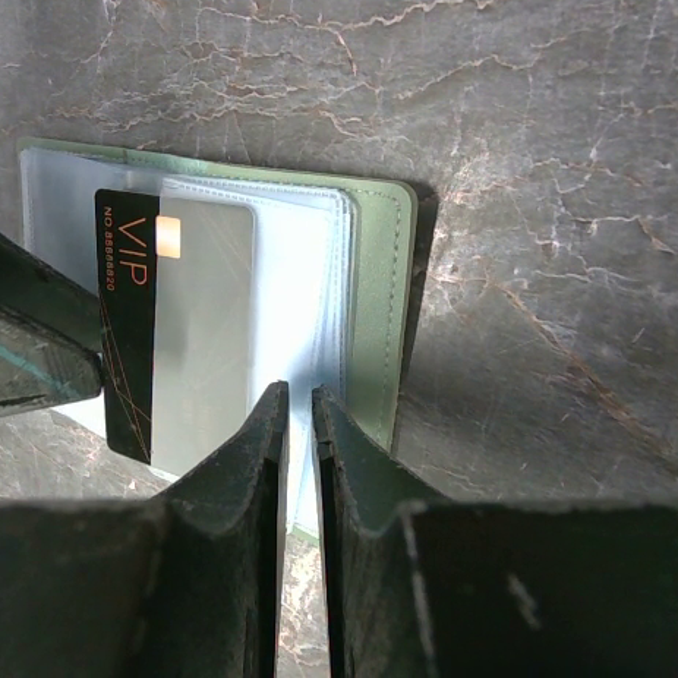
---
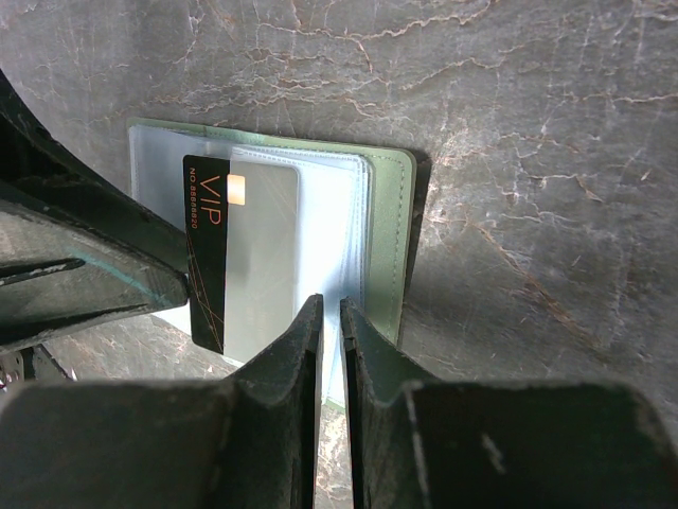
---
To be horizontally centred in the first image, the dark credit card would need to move right.
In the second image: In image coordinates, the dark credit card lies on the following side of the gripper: left.
